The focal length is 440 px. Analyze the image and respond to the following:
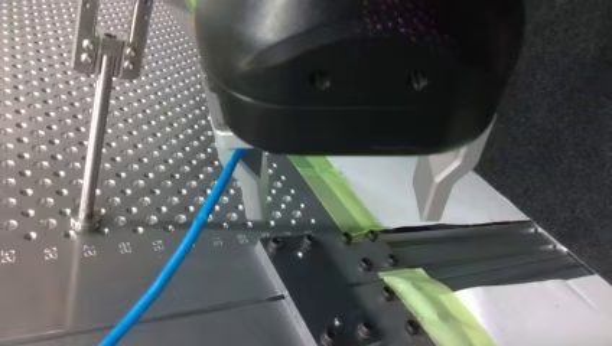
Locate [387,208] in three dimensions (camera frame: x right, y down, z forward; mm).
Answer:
(77, 22, 440)

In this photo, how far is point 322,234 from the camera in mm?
359

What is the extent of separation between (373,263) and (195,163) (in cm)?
17.1

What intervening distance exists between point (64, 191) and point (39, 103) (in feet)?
0.377

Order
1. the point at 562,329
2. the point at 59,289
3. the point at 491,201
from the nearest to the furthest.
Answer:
the point at 59,289
the point at 562,329
the point at 491,201

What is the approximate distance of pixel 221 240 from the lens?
30.9cm

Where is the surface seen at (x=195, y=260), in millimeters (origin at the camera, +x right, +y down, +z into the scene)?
(-75, 48, 285)

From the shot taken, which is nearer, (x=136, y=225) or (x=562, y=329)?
(x=136, y=225)

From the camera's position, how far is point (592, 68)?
55.3 cm

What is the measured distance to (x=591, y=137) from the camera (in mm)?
546

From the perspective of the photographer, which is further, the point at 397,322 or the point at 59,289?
the point at 397,322

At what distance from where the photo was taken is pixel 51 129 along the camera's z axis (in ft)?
1.128

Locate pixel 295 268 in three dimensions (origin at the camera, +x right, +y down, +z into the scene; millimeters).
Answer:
(-11, 58, 307)

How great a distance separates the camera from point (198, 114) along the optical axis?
0.447m

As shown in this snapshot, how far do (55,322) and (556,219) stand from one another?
55.6 centimetres

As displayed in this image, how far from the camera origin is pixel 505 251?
47.3cm

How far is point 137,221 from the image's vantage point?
0.964 ft

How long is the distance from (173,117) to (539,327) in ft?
1.231

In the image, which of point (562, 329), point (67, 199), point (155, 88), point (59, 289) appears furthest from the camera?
point (155, 88)

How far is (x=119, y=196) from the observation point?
0.306 m

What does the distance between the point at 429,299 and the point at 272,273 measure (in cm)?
12.4

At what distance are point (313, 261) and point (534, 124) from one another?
43.9 centimetres

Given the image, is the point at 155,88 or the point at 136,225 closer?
the point at 136,225
